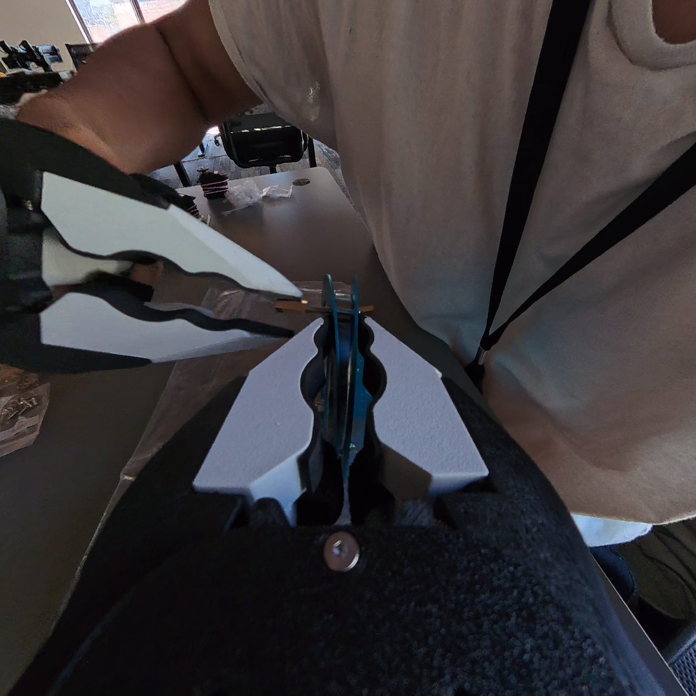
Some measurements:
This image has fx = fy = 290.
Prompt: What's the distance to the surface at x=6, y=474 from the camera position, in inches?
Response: 8.4 inches.

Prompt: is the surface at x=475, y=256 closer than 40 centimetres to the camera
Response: Yes.

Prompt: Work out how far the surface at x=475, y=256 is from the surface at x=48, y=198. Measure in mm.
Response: 245 millimetres.

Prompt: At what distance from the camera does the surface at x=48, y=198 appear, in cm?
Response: 10.8 centimetres.

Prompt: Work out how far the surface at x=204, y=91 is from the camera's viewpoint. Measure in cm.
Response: 27.5 centimetres.

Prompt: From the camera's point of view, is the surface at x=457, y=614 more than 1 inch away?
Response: Yes.

